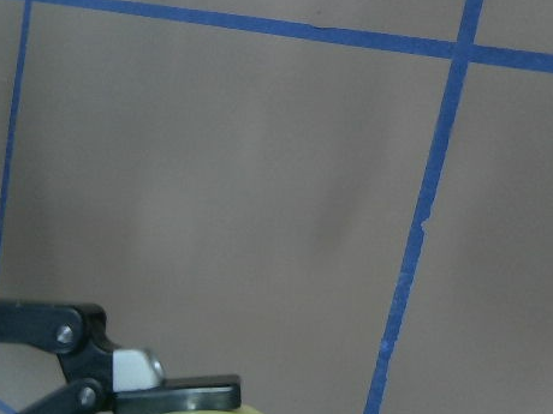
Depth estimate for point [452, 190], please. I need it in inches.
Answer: 12.7 in
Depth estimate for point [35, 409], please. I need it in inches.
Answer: 7.4 in
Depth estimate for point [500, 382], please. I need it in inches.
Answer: 12.5 in
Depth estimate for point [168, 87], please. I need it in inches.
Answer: 17.0 in
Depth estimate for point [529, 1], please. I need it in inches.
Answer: 11.6 in
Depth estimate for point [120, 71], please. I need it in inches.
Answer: 18.0 in
